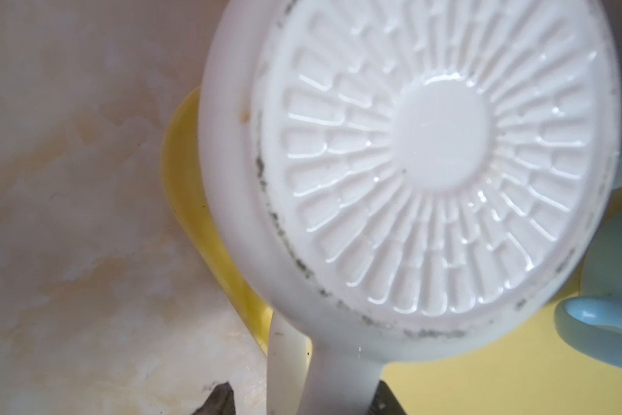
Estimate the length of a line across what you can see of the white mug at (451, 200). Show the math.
Physical size ≈ 8.2 cm
Edges: (208, 200), (605, 200)
Apparent size = 605 - 208 = 397 px
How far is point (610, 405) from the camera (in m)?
0.187
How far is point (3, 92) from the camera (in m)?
0.128
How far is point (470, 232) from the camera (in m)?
0.068
